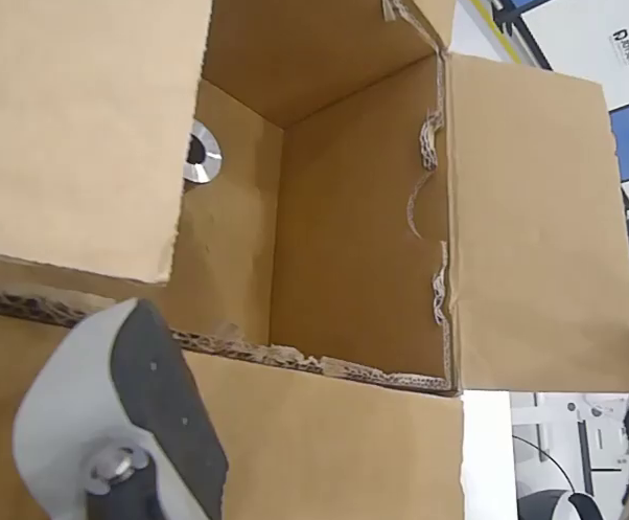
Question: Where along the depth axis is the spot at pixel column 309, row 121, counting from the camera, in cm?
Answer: approx. 38.9 cm

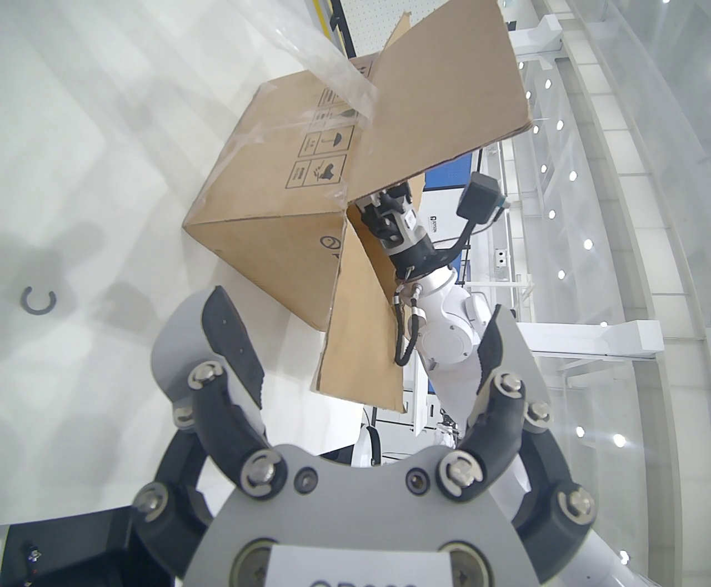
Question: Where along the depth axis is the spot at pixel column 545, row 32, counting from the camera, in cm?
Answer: approx. 489.5 cm

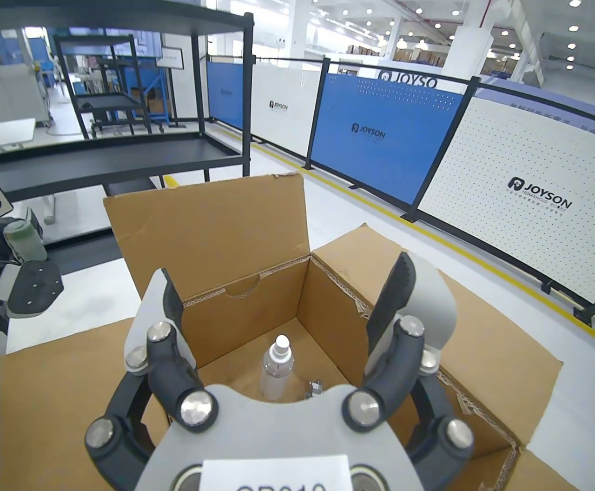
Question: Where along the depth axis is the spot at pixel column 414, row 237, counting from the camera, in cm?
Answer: approx. 186.6 cm

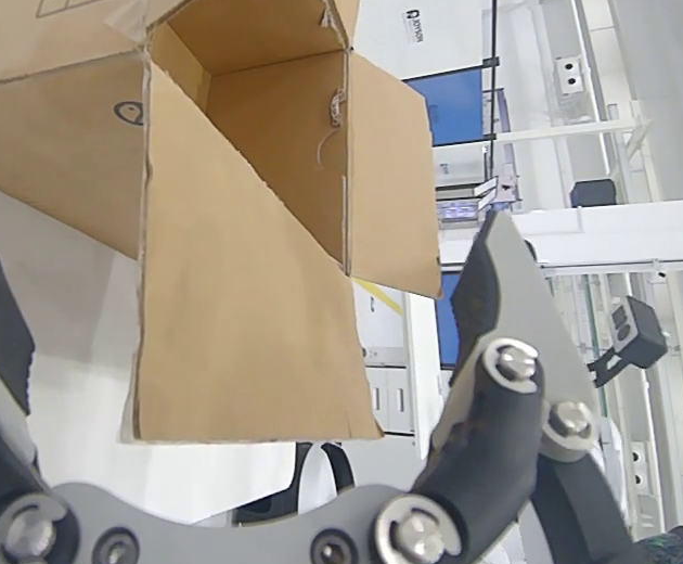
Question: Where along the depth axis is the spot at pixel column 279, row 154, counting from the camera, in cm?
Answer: approx. 47.4 cm

